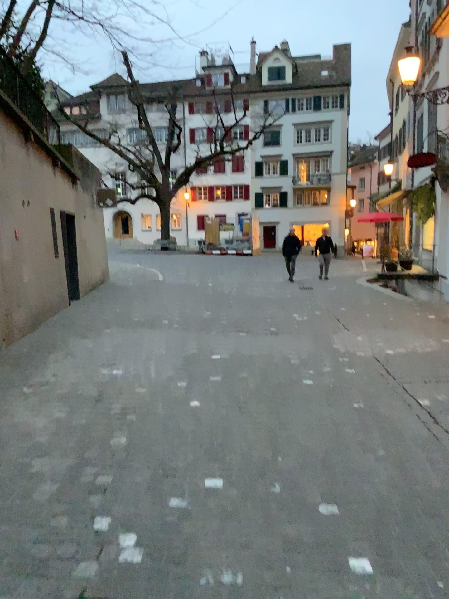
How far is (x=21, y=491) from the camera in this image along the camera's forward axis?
2.65 m

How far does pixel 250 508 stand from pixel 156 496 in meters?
0.50

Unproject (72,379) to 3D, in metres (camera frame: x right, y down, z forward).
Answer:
(-1.44, 0.82, 4.74)

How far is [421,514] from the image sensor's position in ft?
8.16

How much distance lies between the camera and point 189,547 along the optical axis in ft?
7.13

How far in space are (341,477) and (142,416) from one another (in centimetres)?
159

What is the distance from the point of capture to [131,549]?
7.07ft

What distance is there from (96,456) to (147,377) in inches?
70.4

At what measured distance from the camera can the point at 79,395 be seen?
14.0ft

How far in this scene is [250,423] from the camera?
3688 millimetres

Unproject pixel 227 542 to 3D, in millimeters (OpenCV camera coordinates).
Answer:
(15, 1116, 2217)

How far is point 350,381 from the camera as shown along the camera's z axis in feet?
15.8

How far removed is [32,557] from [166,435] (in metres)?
1.40

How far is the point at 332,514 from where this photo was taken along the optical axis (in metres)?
2.47

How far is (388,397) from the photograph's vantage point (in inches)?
171

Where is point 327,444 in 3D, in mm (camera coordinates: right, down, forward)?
(696, 1016, 3326)
